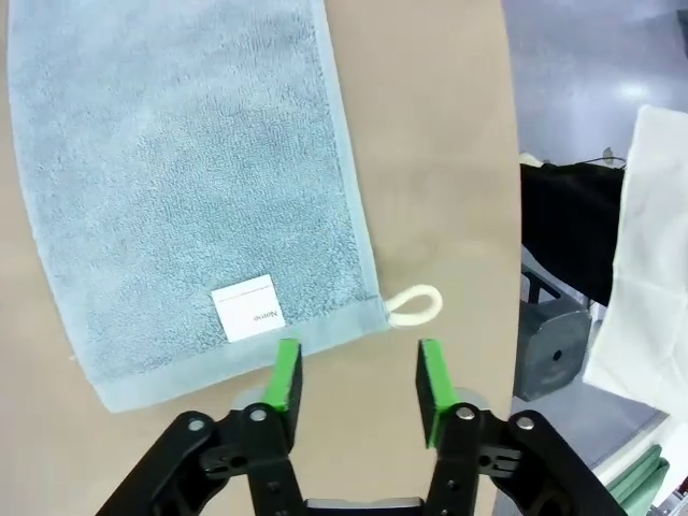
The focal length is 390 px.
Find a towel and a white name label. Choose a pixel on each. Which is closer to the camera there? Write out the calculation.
Towel: at (185, 158), depth ≈ 17.2 cm
White name label: at (247, 305), depth ≈ 20.2 cm
Depths: 17.2 < 20.2
Closer: towel
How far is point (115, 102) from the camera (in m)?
0.153
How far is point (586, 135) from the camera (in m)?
1.317
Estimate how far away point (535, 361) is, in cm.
95.7
